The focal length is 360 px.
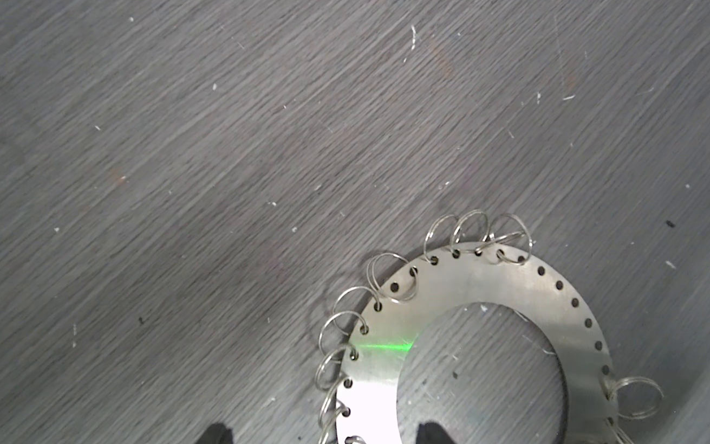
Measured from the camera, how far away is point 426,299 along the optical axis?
17.4cm

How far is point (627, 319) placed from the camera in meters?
0.20

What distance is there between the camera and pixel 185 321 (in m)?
0.15

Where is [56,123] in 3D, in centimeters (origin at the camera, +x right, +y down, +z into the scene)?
(-13.0, -4.0, 14.7)

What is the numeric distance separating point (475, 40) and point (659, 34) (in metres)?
0.11

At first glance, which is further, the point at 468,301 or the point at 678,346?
the point at 678,346

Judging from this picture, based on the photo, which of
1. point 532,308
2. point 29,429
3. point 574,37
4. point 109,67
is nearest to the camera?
point 29,429

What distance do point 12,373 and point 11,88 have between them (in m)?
0.11

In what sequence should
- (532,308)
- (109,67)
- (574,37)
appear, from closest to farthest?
1. (109,67)
2. (532,308)
3. (574,37)

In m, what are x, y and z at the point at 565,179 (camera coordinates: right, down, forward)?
(0.107, -0.020, 0.201)

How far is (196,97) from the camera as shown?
0.16 m

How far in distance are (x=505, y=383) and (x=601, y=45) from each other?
0.18 metres

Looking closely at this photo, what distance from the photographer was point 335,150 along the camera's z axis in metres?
0.17

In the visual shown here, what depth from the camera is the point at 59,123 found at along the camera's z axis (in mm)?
148

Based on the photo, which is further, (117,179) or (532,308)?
(532,308)

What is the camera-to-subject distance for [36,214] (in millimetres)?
140

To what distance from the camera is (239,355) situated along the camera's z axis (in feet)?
0.50

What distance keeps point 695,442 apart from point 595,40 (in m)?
0.20

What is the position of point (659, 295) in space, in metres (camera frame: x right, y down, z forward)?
(0.157, 0.037, 0.204)

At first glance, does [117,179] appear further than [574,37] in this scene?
No

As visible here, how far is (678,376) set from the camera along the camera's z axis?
0.20 metres

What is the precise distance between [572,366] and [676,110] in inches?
5.83

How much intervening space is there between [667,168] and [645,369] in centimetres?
10.2
